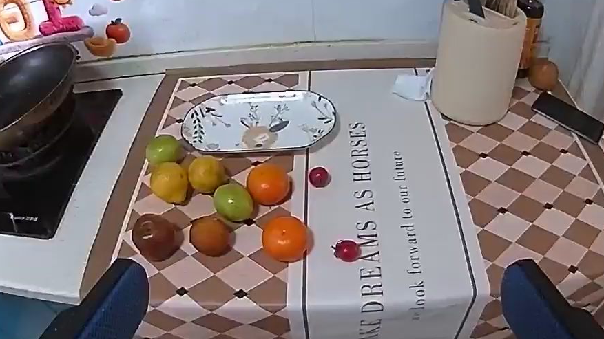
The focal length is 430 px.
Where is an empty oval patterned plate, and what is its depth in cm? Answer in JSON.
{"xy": [258, 122], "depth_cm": 77.3}
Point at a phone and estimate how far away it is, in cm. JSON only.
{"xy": [568, 117], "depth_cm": 74.8}
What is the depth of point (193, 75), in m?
0.909
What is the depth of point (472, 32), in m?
0.644
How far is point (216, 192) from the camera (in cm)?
60.7
